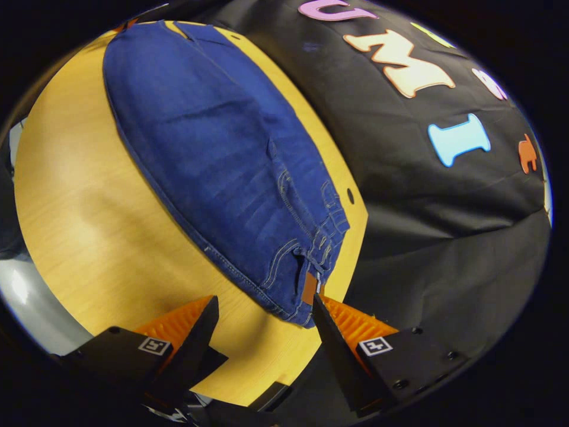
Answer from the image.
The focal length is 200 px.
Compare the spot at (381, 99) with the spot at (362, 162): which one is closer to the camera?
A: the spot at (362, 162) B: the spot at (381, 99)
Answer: B
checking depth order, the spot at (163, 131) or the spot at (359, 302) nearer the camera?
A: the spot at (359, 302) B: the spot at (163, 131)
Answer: B
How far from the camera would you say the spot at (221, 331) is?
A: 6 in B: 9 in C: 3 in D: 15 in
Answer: A
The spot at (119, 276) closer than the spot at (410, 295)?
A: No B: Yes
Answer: B
